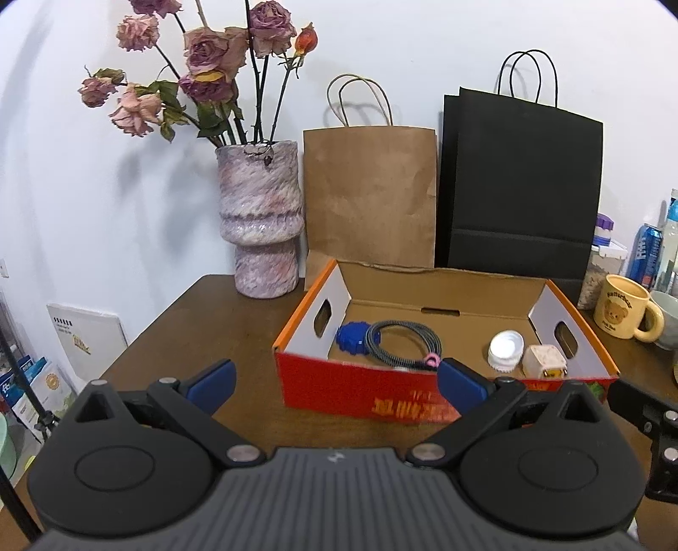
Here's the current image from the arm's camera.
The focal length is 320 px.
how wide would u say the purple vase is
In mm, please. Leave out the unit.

127

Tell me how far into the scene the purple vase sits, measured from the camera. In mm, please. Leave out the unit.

427

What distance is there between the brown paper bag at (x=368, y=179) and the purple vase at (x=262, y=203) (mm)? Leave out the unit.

161

